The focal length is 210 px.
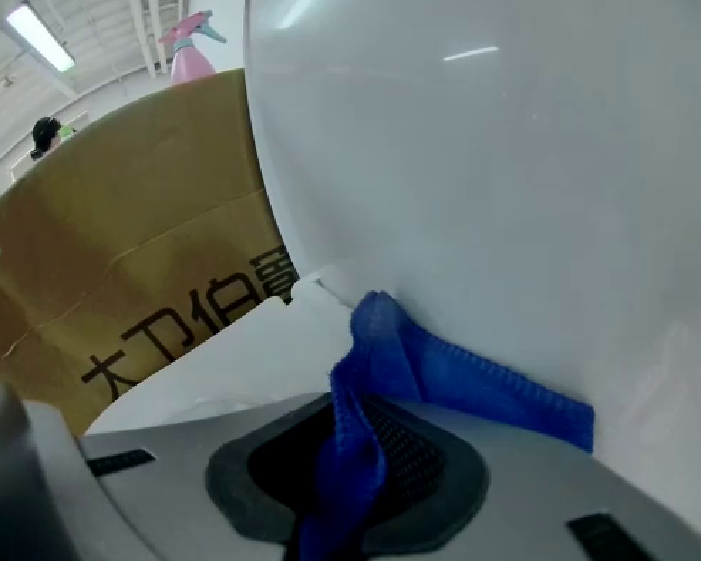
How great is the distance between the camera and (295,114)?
110 millimetres

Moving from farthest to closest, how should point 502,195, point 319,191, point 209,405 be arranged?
1. point 209,405
2. point 319,191
3. point 502,195

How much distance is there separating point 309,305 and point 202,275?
0.128 metres

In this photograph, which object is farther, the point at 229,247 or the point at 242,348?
the point at 229,247

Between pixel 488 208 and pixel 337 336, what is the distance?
12.8 cm

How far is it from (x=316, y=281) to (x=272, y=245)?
0.083 m

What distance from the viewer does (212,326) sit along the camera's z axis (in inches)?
8.99

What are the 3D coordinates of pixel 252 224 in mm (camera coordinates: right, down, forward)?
(-108, -63, 224)

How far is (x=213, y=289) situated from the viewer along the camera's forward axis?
0.220 m

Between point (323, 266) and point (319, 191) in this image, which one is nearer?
point (319, 191)

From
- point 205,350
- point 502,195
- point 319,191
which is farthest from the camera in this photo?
point 205,350

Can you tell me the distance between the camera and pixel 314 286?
0.204m

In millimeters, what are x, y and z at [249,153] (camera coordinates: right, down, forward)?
(-104, -131, 193)

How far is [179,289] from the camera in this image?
7.78 inches

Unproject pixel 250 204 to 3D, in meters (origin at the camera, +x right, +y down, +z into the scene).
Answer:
(-0.107, -0.083, 0.215)

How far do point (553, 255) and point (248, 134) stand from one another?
25.4cm

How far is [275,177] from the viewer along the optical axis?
0.171 meters

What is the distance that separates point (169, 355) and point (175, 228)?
14.8 centimetres

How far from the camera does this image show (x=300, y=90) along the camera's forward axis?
0.096 meters

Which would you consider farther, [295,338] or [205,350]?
[205,350]

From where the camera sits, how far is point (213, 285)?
219mm

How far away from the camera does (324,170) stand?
112 mm

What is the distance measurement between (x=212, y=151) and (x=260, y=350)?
0.196 metres
